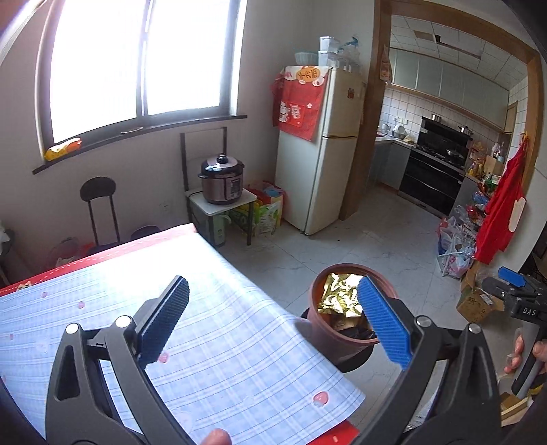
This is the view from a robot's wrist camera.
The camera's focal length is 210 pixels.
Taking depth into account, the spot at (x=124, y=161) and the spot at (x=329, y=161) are 4.6 feet apart.
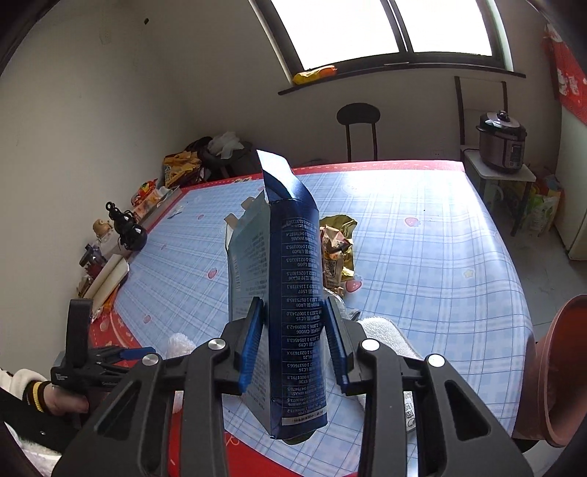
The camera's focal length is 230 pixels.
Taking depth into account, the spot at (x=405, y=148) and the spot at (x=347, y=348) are 4.7 feet apart.
